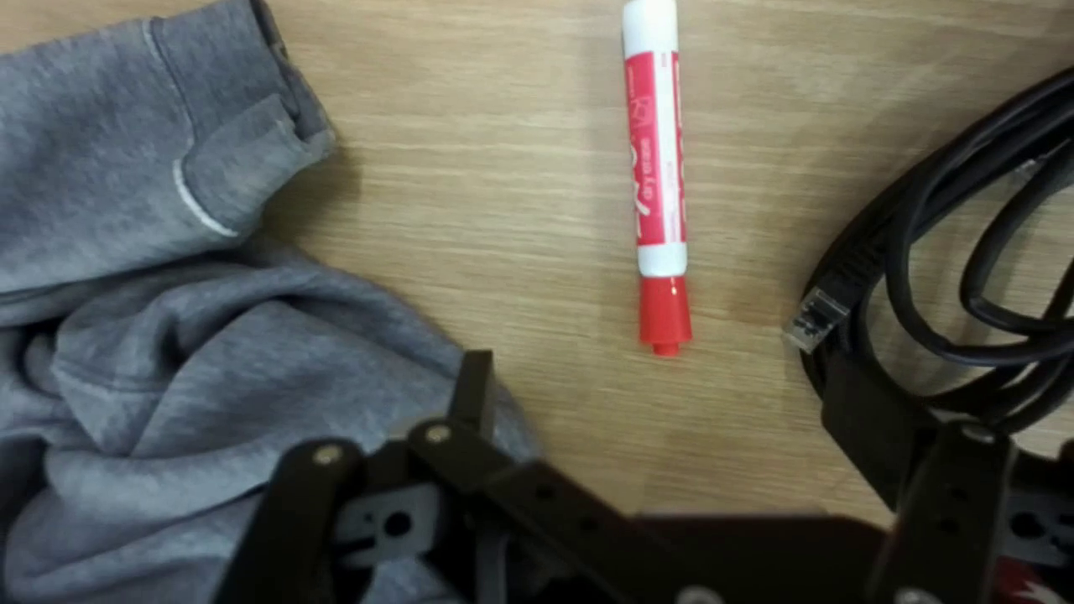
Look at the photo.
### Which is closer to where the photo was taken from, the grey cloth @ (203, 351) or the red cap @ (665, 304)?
The grey cloth.

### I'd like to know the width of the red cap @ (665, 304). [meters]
0.017 m.

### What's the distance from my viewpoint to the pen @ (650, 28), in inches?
7.9 in.

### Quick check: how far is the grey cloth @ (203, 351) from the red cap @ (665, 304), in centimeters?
14.7 cm.

